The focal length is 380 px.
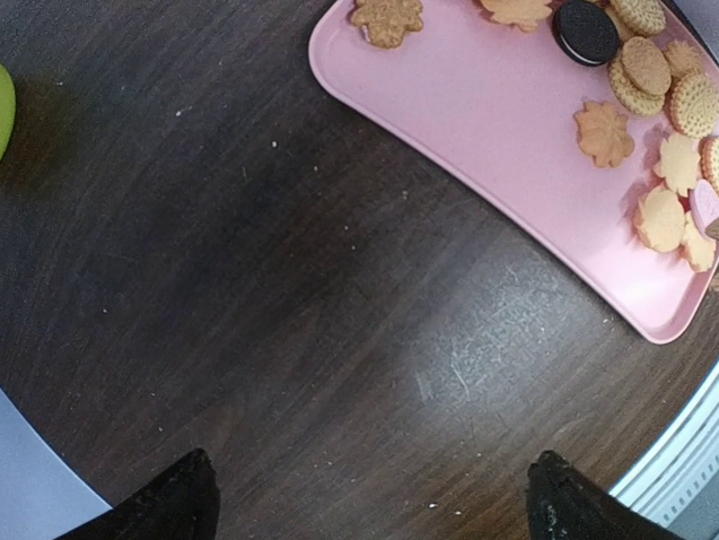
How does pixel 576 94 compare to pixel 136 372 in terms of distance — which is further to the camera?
pixel 136 372

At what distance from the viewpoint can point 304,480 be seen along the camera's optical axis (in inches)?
8.64

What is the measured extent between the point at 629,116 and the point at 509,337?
0.544 ft

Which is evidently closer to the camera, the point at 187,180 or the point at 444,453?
the point at 187,180

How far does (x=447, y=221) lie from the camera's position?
0.662 feet

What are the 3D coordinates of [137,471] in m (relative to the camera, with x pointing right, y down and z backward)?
(-0.165, 0.146, -0.219)

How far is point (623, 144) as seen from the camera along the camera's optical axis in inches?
7.31

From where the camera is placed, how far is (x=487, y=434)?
0.712 feet

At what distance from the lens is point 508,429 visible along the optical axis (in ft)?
0.71

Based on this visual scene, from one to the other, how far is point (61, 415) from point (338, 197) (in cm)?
26.3

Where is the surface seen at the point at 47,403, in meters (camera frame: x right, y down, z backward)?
(-0.243, 0.101, -0.214)

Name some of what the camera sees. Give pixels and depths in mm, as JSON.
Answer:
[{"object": "pink tray", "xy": [472, 112], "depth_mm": 191}]

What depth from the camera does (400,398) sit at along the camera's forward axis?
8.39 inches

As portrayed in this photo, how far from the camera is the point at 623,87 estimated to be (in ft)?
0.60

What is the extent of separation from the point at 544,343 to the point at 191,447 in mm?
237

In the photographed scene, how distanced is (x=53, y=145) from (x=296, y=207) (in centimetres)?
18.4

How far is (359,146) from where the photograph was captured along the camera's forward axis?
0.646ft
